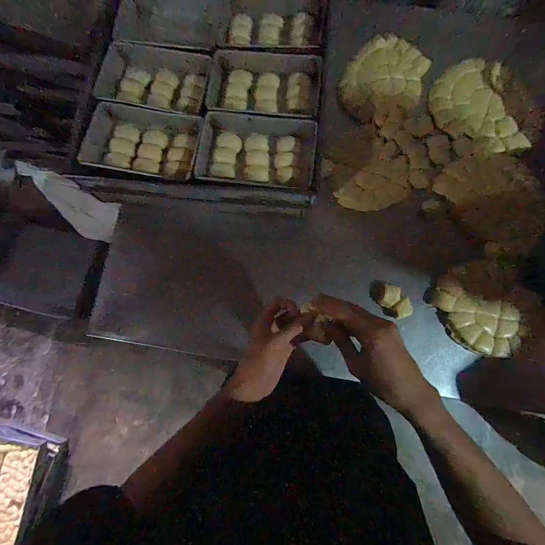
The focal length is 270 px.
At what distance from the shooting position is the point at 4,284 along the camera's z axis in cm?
132.7

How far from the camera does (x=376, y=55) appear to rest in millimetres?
581

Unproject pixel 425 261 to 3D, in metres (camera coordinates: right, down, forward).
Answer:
(0.301, -0.021, 0.527)

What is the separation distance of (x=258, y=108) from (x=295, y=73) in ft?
0.320

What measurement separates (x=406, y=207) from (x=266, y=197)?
281mm

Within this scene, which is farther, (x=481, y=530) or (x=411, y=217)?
(x=411, y=217)

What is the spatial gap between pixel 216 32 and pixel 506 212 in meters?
0.689

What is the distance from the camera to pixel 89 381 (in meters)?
1.317

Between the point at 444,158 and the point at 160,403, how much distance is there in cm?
146.5

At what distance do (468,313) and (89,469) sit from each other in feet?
5.399

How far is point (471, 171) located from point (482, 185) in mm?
38

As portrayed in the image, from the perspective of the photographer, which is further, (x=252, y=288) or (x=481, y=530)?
(x=252, y=288)

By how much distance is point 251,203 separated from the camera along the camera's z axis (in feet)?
1.729

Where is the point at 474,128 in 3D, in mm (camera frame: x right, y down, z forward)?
(420, -299, 559)

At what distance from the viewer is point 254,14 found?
55.1cm

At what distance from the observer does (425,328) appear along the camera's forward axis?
517mm

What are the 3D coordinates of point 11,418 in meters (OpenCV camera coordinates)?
(-1.249, 0.698, 1.286)

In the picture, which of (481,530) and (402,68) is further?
(402,68)

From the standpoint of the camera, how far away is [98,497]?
0.307m

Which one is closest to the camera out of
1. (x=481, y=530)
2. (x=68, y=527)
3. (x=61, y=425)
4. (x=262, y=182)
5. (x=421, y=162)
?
(x=481, y=530)

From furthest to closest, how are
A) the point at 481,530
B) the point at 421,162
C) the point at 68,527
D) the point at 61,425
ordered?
the point at 61,425, the point at 421,162, the point at 68,527, the point at 481,530

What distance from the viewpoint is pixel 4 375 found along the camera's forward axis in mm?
1303

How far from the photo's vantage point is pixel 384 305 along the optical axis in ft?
1.699
